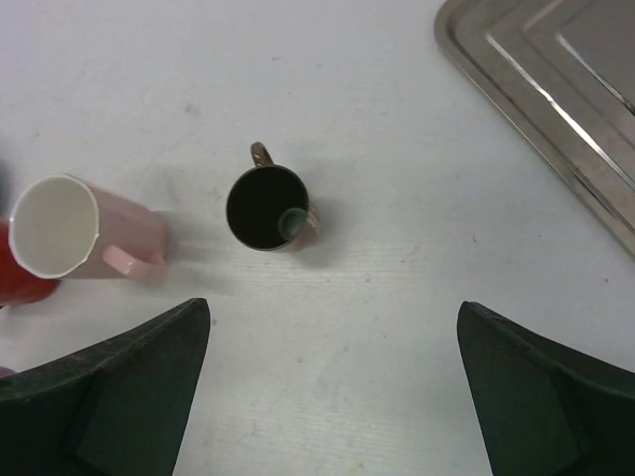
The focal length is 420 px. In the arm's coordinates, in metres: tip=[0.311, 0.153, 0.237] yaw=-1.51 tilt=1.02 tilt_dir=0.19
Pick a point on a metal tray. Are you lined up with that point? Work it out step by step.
Metal tray: at (585, 74)
Going straight down, the gripper lands at: (390, 313)
Error right in the image ≈ 0.174 m
Error up in the image ≈ 0.210 m
Image right, in the arm's axes = (cos(yaw), sin(yaw)) = (cos(-1.51), sin(-1.51)) = (0.061, -0.998)
Image up, in the arm's axes = (-sin(yaw), cos(yaw)) = (0.998, 0.061)
Move = error right × image right + error up × image up = 0.174 × (0.061, -0.998) + 0.210 × (0.998, 0.061) = (0.220, -0.161) m
New position = tip + move = (0.311, 0.153) + (0.220, -0.161) = (0.531, -0.008) m
Length of the move = √(0.220² + (-0.161)²) = 0.273 m
Lined up (within 0.02 m)? 0.273 ≥ 0.02, so no
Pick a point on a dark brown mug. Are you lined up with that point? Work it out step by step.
Dark brown mug: at (270, 209)
Going straight down, the gripper lands at: (390, 313)
Error right in the image ≈ -0.102 m
Error up in the image ≈ 0.090 m
Image right, in the arm's axes = (cos(yaw), sin(yaw)) = (cos(-1.51), sin(-1.51)) = (0.061, -0.998)
Image up, in the arm's axes = (-sin(yaw), cos(yaw)) = (0.998, 0.061)
Move = error right × image right + error up × image up = -0.102 × (0.061, -0.998) + 0.090 × (0.998, 0.061) = (0.084, 0.107) m
New position = tip + move = (0.311, 0.153) + (0.084, 0.107) = (0.395, 0.260) m
Length of the move = √(0.084² + 0.107²) = 0.136 m
Lined up (within 0.02 m)? 0.136 ≥ 0.02, so no
